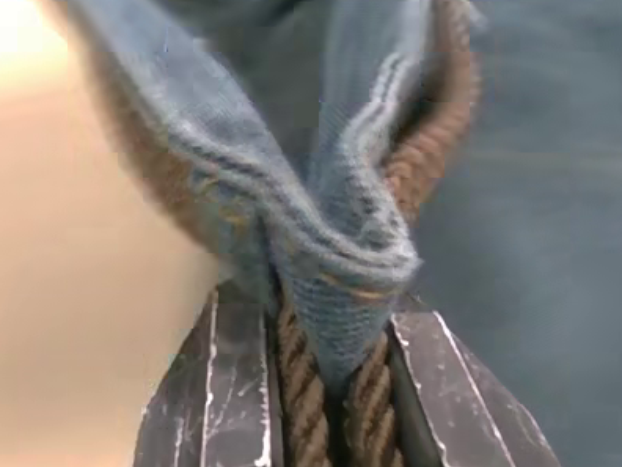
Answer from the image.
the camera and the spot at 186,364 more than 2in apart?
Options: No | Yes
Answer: Yes
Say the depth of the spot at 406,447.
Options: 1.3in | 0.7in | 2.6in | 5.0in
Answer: 2.6in
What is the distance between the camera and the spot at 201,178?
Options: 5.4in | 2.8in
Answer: 2.8in
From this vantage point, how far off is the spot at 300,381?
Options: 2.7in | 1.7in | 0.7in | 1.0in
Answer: 2.7in
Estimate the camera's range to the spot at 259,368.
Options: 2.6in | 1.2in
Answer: 2.6in
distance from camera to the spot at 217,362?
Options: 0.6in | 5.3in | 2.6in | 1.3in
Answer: 2.6in
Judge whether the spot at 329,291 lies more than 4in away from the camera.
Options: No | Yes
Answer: No
